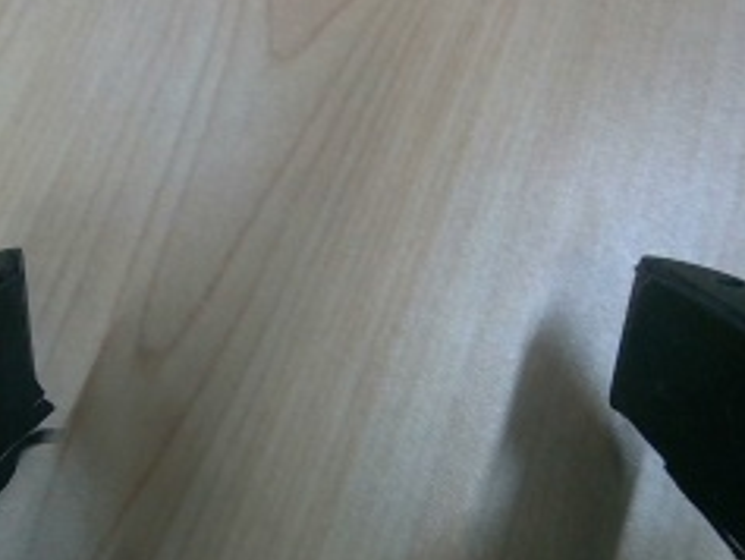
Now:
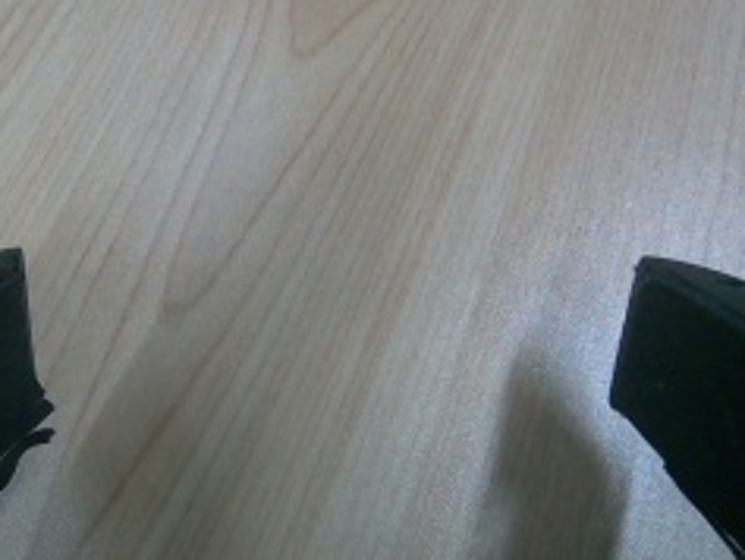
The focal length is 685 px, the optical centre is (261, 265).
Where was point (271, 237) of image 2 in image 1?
[252, 271]
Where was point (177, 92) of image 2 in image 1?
[145, 104]
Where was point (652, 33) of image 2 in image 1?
[664, 27]
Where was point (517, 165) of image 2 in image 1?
[516, 183]
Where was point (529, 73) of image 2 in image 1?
[530, 77]
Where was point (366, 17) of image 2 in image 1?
[351, 12]
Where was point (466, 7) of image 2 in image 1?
[461, 0]
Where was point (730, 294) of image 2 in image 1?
on the gripper
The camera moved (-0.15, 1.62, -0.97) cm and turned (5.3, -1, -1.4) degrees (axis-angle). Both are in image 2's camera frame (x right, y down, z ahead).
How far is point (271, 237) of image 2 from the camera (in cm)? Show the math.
Match in image 1: (252, 271)
Lens distortion: small
Corrected for the turn = (252, 271) rotated by (-5.3, 1, 1.4) degrees = (263, 335)
Parallax in y = 335 − 237 = 98 px
Pixels from centre = 335 − 265 = 70 px
Depth = (focal length × move down − pixels from centre × move ahead) / parallax = (685 × 1.62 − 70 × (-0.97)) / 98 = (1109.7 − (-67.9)) / 98 = 1177.6 / 98 = 12.0 cm
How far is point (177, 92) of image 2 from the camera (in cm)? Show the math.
Match in image 1: (145, 104)
Lens distortion: small
Corrected for the turn = (145, 104) rotated by (-5.3, 1, 1.4) degrees = (162, 167)
Parallax in y = 167 − 92 = 75 px
Pixels from centre = 167 − 265 = -98 px
Depth = (focal length × move down − pixels from centre × move ahead) / parallax = (685 × 1.62 − (-98) × (-0.97)) / 75 = (1109.7 − 95.06) / 75 = 1014.64 / 75 = 13.5 cm
